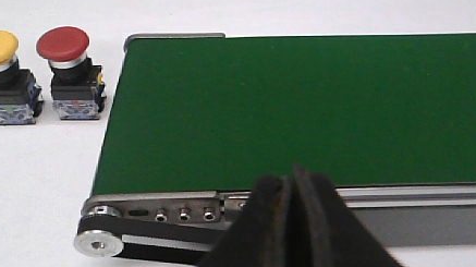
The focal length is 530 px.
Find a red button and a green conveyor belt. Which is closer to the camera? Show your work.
Red button: pixel (63, 45), depth ≈ 41.4 cm
Green conveyor belt: pixel (214, 113), depth ≈ 37.3 cm
Comparison: 37.3 < 41.4
Closer: green conveyor belt
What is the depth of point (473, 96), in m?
0.393
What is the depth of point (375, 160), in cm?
34.7
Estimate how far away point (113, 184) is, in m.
0.327
